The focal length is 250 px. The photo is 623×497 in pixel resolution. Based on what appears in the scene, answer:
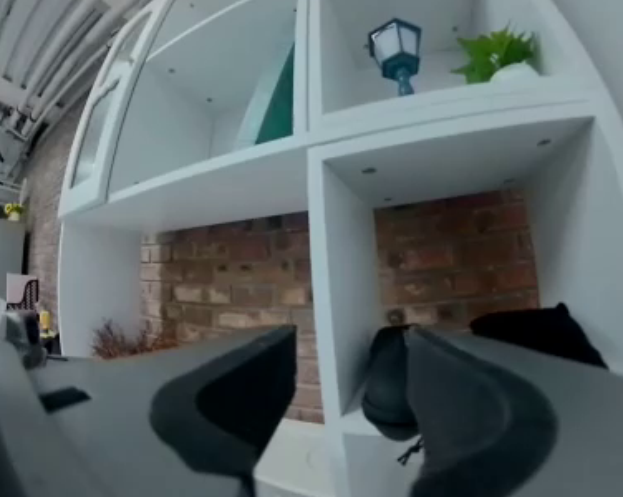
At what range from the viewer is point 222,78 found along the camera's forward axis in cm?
49.1

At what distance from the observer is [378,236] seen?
0.503 m

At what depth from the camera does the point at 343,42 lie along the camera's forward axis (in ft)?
1.175

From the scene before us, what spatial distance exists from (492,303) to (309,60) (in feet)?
1.677

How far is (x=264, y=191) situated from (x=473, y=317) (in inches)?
17.30

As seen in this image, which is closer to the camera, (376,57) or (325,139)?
(325,139)

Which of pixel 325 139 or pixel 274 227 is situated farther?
pixel 274 227

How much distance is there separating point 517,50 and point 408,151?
7.56 inches

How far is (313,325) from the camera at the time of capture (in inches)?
21.81

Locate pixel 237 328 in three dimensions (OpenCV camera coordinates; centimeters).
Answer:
(-18.6, 20.3, 63.7)

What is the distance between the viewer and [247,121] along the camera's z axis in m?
0.302

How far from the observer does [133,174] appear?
1.438 ft

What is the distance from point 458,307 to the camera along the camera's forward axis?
436mm

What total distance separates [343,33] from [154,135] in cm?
44.6

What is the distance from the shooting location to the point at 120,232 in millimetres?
657

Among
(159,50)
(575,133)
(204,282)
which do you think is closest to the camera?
(575,133)

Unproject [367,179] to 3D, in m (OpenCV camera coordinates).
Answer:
(0.063, -0.078, 0.274)

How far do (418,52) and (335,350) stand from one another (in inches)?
14.29

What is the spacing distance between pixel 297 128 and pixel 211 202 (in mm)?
240

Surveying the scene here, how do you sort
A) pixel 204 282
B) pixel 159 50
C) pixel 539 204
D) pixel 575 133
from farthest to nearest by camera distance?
pixel 204 282 > pixel 159 50 > pixel 539 204 > pixel 575 133

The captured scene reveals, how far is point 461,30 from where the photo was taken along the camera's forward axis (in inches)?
12.52

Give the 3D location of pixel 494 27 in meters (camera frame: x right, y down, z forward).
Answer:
(0.274, -0.331, 0.224)
